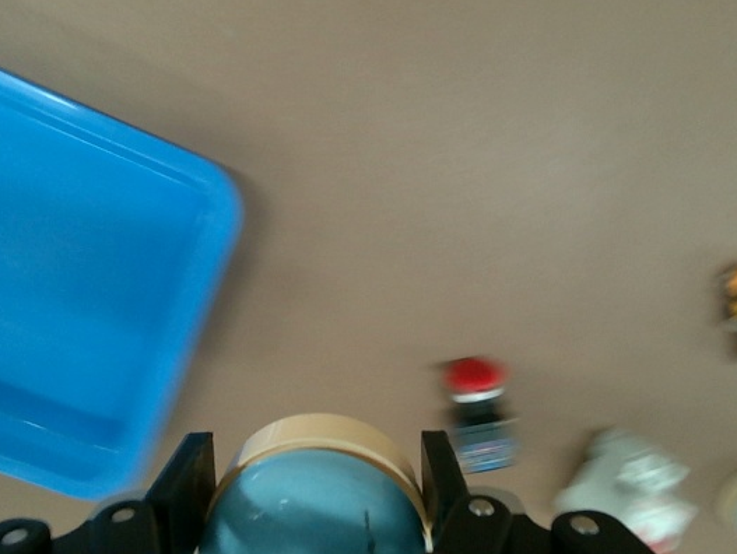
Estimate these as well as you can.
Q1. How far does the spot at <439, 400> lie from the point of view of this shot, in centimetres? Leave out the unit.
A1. 41.8

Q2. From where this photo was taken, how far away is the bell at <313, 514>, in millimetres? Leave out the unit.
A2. 126

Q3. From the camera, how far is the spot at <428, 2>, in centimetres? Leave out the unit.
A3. 34.6

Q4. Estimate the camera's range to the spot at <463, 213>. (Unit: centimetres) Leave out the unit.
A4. 38.3

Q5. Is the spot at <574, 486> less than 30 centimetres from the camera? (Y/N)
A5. N.

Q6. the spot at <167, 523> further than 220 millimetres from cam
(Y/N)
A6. N.

